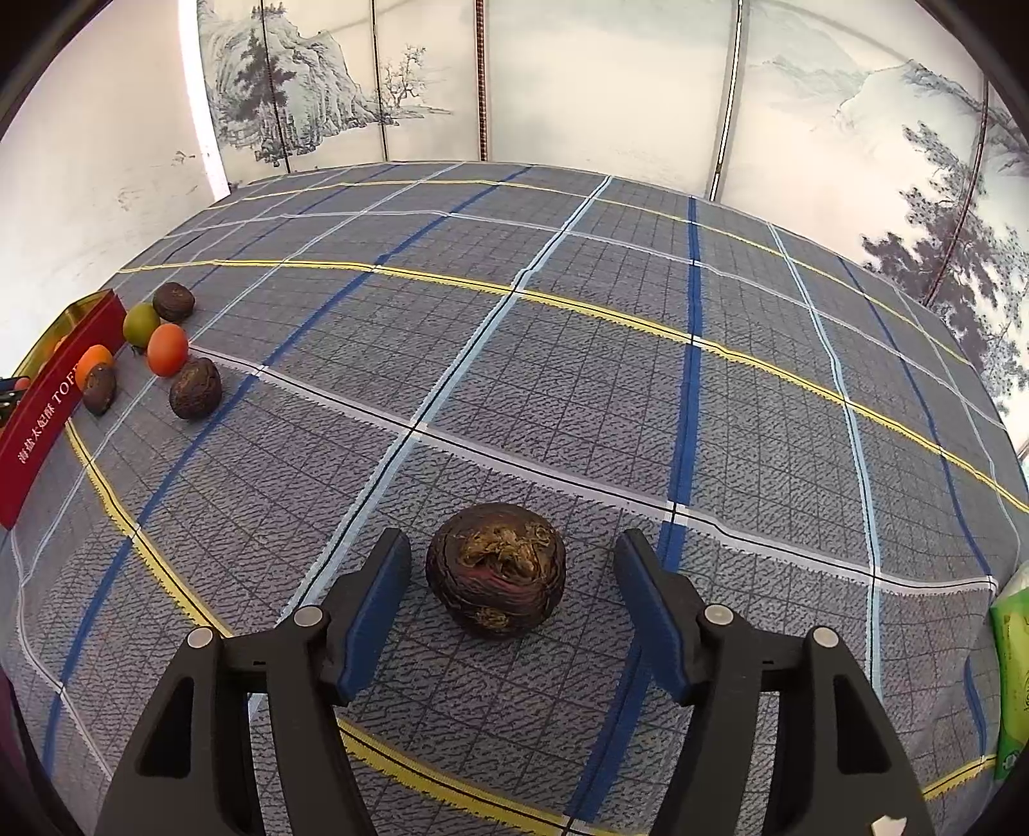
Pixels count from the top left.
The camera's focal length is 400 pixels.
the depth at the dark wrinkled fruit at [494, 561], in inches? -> 3.8 in
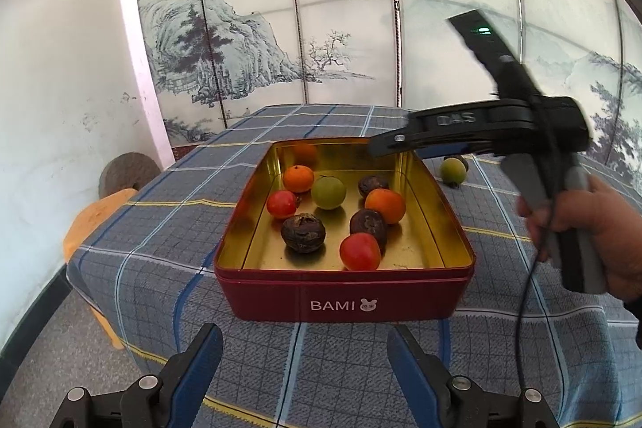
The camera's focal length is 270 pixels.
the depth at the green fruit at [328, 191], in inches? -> 10.7 in
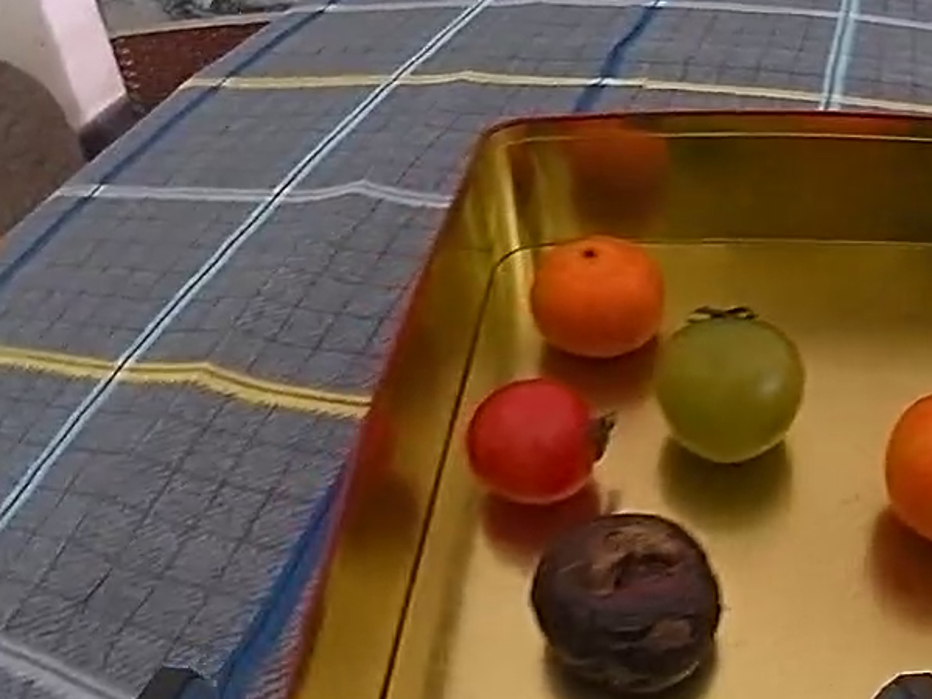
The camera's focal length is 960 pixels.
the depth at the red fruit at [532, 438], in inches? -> 8.7 in
